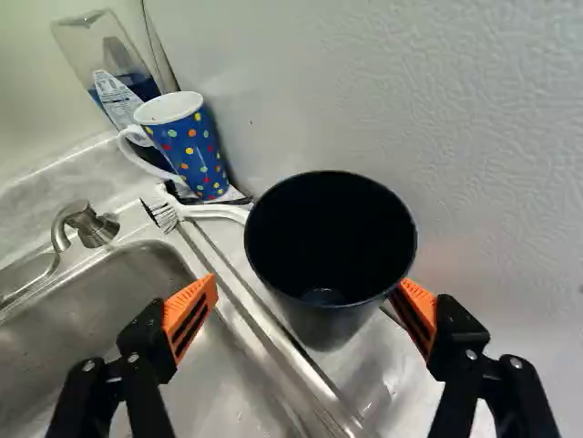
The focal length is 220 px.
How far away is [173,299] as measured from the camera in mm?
139

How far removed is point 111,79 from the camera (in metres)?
0.27

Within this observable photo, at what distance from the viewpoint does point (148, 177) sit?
1.342 ft

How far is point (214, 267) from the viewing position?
0.29 meters

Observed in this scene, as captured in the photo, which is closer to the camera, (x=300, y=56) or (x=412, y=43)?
(x=412, y=43)

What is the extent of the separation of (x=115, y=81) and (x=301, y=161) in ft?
0.91

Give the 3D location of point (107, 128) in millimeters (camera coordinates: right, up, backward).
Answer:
(-319, 166, -354)

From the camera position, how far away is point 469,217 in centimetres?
11.9

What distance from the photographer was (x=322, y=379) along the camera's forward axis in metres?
0.21

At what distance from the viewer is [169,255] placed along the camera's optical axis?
328 millimetres

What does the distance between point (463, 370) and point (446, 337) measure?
0.01 meters

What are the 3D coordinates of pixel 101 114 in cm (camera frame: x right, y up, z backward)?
(-32.0, 18.3, -34.2)

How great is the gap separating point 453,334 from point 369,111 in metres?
0.12

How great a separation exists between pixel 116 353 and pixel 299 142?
482mm

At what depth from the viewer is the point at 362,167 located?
0.512 ft

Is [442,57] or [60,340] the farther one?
[60,340]

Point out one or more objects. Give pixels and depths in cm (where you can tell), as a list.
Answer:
- clear bottle (114,74)
- scrub brush (205,210): 32.2 cm
- empty-looking black cup (330,239): 17.9 cm
- dotted blue mug (189,151): 29.4 cm

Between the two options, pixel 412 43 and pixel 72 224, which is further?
pixel 72 224
